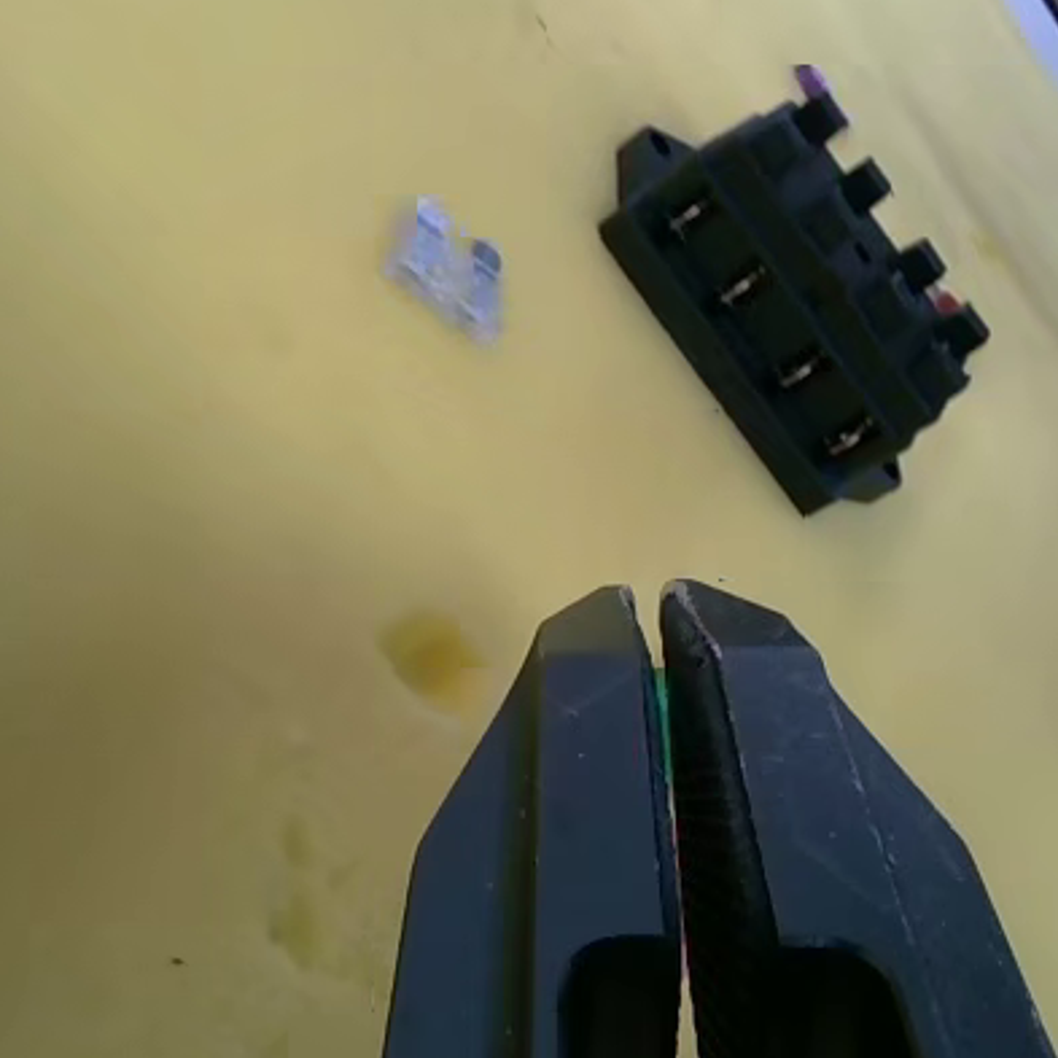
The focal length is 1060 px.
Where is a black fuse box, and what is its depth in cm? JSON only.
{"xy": [811, 324], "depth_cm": 17.8}
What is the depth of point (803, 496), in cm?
18.8
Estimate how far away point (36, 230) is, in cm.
11.5
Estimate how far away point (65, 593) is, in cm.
10.1
